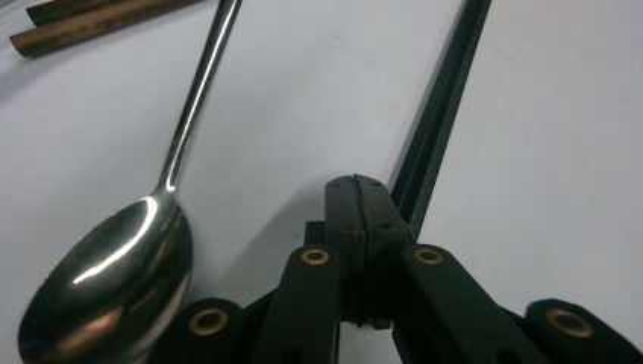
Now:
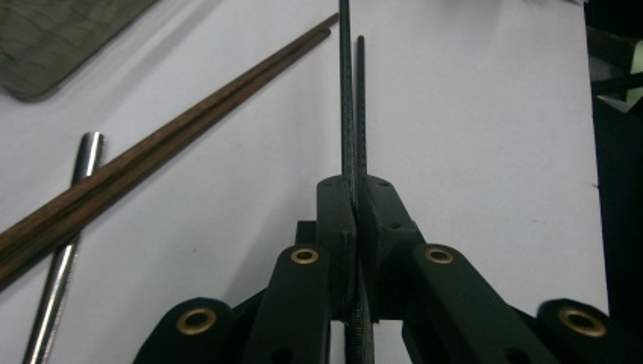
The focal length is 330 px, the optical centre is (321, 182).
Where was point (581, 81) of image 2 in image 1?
out of view
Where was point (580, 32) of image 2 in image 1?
out of view
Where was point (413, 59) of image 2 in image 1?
out of view
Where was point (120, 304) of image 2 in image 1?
[271, 58]
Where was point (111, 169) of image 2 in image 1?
out of view
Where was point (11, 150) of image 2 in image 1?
out of view
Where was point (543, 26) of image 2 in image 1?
out of view
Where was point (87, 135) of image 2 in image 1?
out of view
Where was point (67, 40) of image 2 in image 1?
out of view
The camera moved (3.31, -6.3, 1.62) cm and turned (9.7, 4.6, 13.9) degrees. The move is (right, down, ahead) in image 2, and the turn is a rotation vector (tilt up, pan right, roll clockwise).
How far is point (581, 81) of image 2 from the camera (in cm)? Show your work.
Same point in image 1: out of view, so can't triangulate
Estimated depth ≈ 20.8 cm
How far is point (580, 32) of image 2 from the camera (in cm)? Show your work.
Same point in image 1: out of view, so can't triangulate
Estimated depth ≈ 23.4 cm
